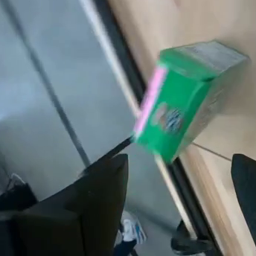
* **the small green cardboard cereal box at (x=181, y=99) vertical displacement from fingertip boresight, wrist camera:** 1.9 centimetres up
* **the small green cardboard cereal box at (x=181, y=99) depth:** 14.6 centimetres
